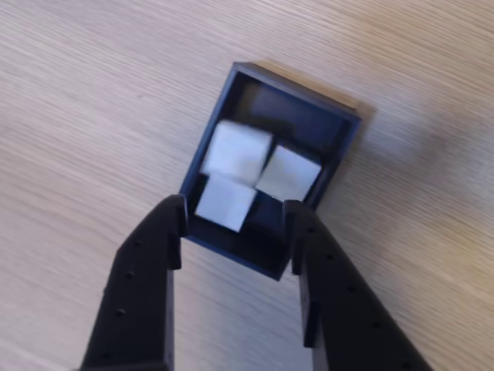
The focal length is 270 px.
[request] Determine whether the white block located at 289,177 is narrower than 9 millimetres. Write 1 for yes and 0 for no.
[reply] 0
[request] How far away from the viewer does the black box sit in millimeters? No need to be exact. Write numbers in words.
[reply] one hundred twenty-nine millimetres
